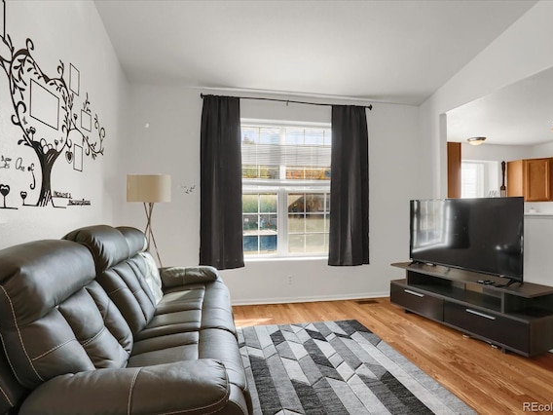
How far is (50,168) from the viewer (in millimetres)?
1866

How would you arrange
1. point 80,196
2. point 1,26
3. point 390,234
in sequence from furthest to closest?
point 390,234 → point 80,196 → point 1,26

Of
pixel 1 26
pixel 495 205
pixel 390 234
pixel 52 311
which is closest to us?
pixel 52 311

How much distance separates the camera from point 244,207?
4.11 metres

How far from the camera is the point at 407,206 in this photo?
14.6 ft

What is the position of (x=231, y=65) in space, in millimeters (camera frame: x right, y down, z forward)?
(-476, -1486, 3489)

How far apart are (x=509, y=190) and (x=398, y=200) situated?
2.13 metres

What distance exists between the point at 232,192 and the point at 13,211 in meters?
2.41

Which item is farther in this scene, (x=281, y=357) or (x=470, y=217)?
(x=470, y=217)

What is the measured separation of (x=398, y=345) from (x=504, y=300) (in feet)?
3.05

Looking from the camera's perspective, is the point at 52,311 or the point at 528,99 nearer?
the point at 52,311

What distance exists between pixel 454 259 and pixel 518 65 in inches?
74.1

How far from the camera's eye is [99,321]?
143 cm

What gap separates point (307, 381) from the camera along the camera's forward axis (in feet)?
7.31

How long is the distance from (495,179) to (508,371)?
3.98m

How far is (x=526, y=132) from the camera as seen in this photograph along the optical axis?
4.29 m

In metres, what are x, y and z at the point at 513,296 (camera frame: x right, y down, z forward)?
(1.98, 0.75, 2.80)

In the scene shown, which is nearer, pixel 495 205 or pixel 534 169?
pixel 495 205

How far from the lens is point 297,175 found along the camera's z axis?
13.9ft

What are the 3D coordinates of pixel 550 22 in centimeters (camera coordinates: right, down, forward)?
(224, -151, 274)

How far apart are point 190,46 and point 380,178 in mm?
2749

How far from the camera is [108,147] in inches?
122

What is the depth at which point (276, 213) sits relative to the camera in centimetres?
423
